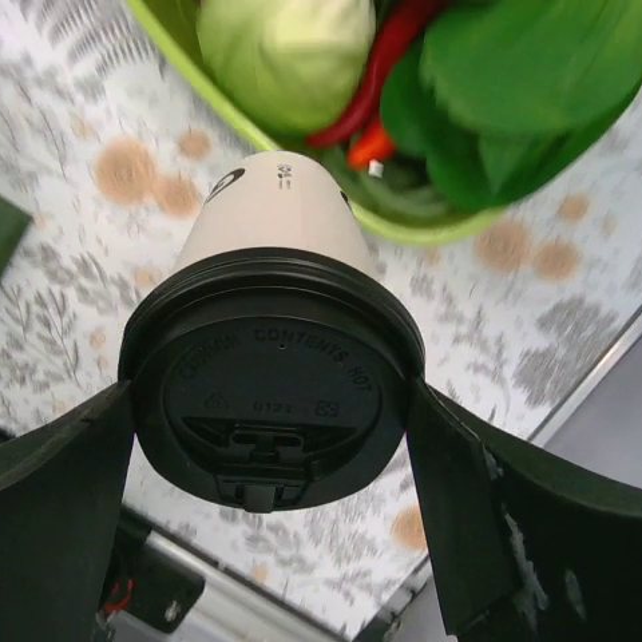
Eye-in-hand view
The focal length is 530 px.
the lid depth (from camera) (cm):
13.0
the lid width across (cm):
7.8
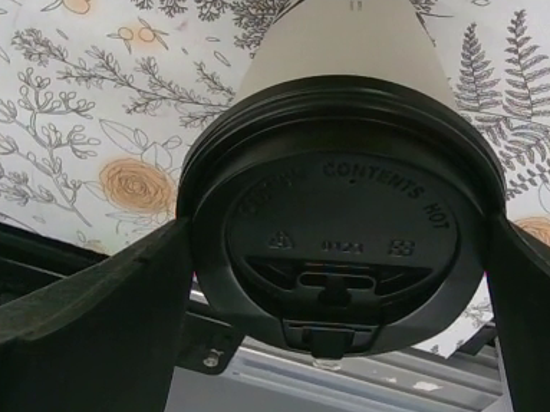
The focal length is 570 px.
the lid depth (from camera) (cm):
13.1
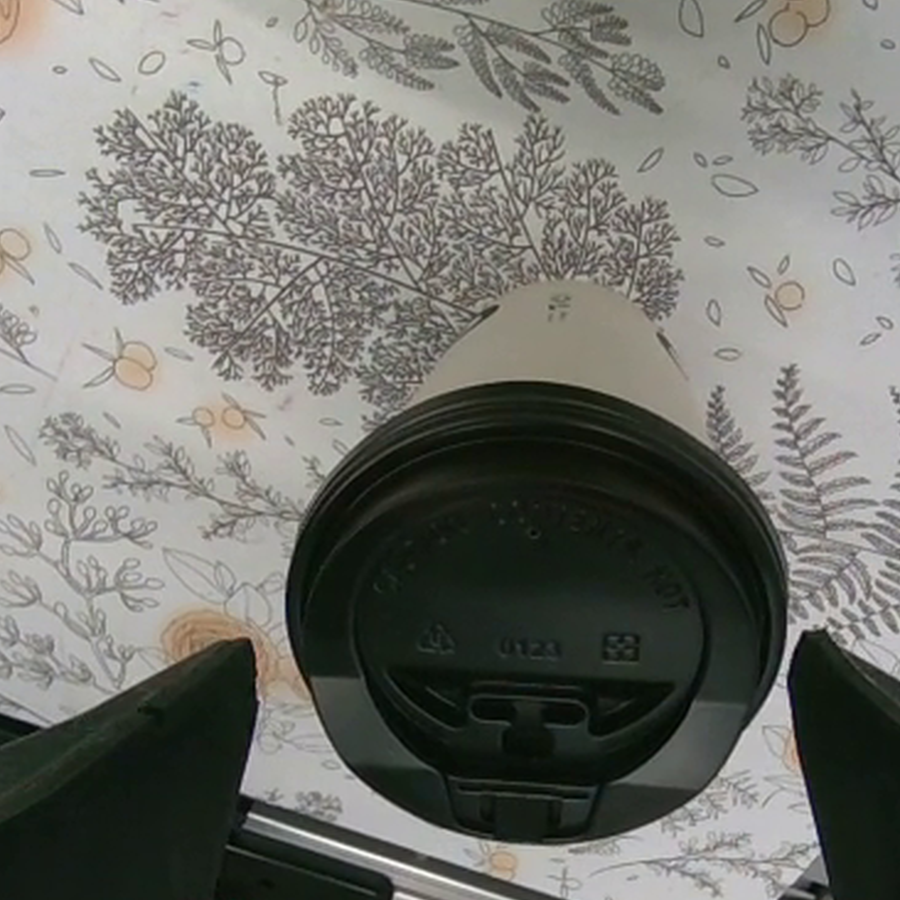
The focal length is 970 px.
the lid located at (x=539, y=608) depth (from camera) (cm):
15.8
